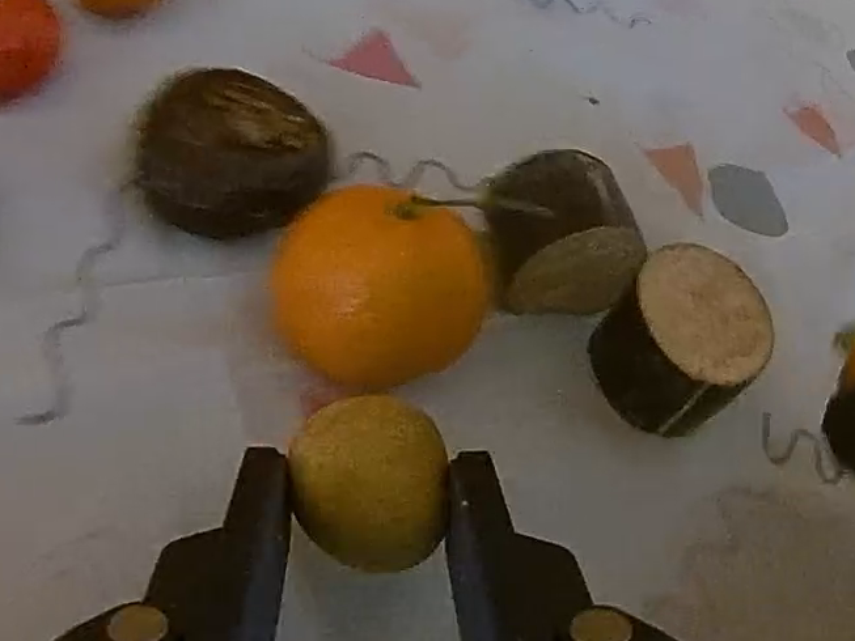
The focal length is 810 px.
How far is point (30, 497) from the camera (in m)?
0.126
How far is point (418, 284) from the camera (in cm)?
14.1
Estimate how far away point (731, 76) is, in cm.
26.9
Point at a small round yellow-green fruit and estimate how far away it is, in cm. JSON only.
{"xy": [365, 461], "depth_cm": 11.4}
